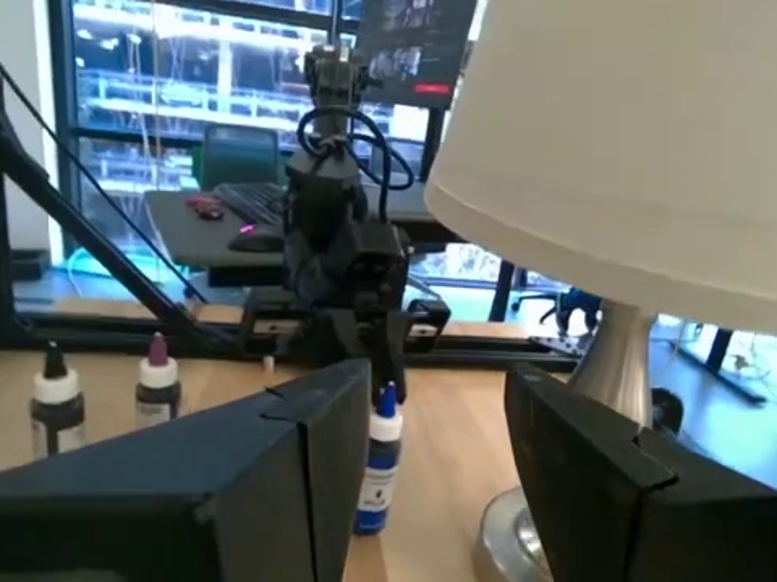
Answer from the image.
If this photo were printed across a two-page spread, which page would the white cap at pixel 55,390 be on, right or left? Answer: Left.
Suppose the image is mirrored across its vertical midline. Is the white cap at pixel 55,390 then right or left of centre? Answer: Right.
